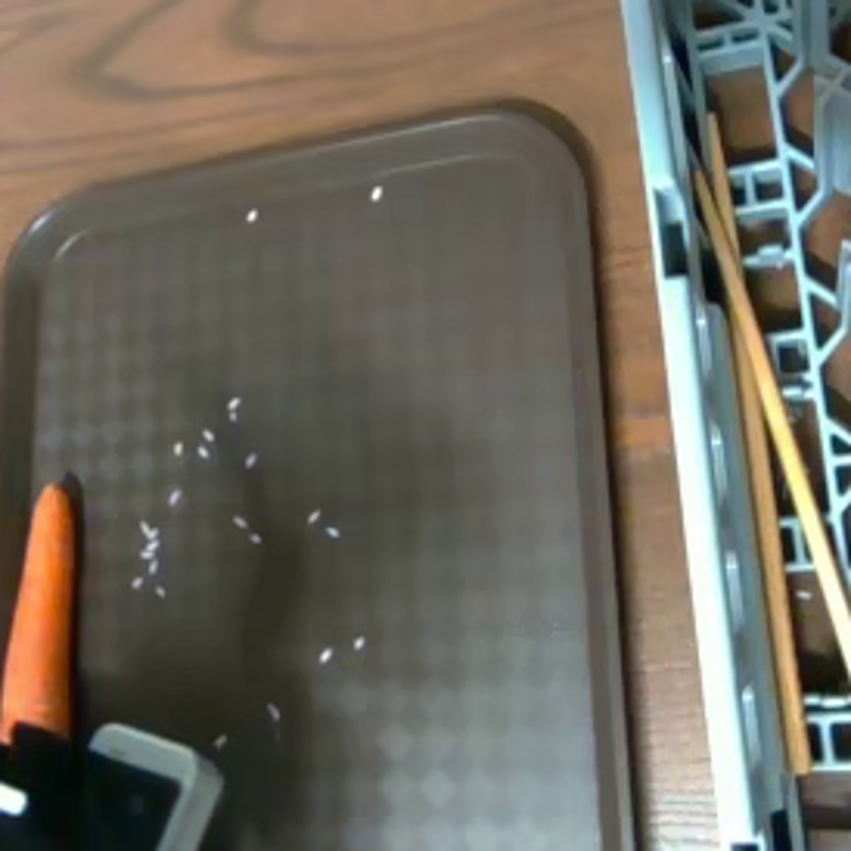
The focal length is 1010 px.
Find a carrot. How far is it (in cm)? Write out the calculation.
Position in the image: (35, 703)
Edge pixels: (35, 726), (44, 490)
Span in pixels = √((44 - 35)² + (726 - 490)²) = 236 px
Actual span ≈ 10.5 cm
Depth = focal length · actual span / span in pixels = 1010 · 10.5 / 236 = 44.9 cm
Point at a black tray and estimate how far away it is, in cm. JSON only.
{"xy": [336, 287], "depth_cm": 45.2}
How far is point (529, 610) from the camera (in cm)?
39.6
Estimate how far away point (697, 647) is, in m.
0.374
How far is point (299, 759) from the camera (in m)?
0.419
